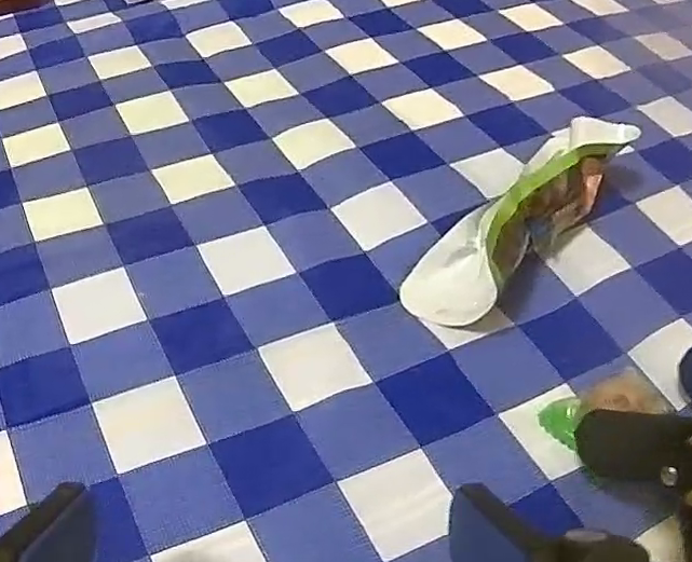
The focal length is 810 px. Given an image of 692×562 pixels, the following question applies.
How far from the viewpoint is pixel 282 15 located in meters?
0.42

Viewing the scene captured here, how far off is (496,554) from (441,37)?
1.097ft

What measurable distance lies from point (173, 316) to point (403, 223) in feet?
0.30

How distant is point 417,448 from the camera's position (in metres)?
0.23

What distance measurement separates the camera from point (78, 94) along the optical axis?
362 mm

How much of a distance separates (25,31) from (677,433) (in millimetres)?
390

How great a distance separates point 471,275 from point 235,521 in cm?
10.1

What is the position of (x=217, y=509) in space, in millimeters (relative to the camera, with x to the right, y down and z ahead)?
(-34, 62, 209)

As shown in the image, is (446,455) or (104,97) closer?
(446,455)

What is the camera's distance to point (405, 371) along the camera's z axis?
0.815ft

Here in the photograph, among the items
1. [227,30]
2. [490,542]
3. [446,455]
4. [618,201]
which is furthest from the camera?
[227,30]

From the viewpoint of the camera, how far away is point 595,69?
385mm

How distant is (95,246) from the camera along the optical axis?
0.28 metres

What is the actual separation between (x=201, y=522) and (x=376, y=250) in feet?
0.40

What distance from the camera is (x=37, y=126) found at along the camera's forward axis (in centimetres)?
34.3

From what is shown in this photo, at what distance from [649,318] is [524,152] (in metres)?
0.10

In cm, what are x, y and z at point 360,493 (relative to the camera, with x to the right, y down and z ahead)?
(0.4, 5.8, 21.6)

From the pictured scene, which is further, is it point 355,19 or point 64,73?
point 355,19

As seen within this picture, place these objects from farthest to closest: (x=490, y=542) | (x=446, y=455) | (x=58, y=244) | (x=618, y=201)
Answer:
1. (x=618, y=201)
2. (x=58, y=244)
3. (x=446, y=455)
4. (x=490, y=542)

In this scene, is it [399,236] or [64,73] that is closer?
[399,236]

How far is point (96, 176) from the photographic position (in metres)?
0.32

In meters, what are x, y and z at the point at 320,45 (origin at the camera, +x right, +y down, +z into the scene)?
(-0.012, -0.120, 0.397)

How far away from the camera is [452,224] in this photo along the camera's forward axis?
0.30 meters
